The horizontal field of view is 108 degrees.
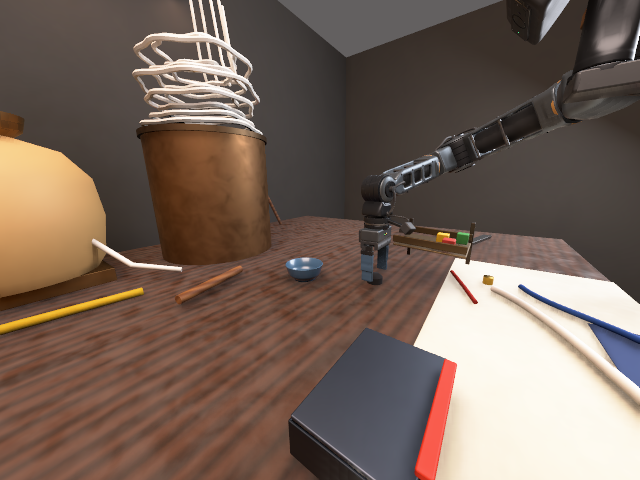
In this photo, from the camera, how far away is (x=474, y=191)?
7.200 feet

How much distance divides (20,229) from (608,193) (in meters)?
3.065

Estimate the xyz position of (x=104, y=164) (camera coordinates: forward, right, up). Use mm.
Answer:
(1127, -1051, 368)

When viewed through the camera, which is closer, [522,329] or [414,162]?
[522,329]

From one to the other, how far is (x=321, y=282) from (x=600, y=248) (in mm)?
2454

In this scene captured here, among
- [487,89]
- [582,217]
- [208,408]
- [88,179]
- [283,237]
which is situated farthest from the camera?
[487,89]

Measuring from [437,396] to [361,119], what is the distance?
115.29 inches

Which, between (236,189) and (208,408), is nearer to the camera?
(208,408)

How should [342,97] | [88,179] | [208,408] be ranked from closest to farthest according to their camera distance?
[208,408]
[88,179]
[342,97]

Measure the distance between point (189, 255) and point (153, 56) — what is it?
1.185m

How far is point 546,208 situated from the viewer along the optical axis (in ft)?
6.329

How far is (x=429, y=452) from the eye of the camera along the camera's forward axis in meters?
0.187

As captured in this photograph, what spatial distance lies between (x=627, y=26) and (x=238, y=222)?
0.873 m

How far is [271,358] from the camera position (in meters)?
0.381

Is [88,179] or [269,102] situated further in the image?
[269,102]

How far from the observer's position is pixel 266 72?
180.6cm

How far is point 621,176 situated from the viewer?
1666 millimetres

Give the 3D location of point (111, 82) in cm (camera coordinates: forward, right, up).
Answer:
(110.9, -100.1, 75.6)

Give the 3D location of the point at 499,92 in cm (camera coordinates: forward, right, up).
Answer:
(195.2, 151.7, 124.6)

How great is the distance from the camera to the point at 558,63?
5.678 ft

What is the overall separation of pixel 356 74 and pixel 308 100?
835 mm

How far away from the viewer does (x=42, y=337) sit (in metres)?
0.442

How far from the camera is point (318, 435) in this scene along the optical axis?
0.694 ft
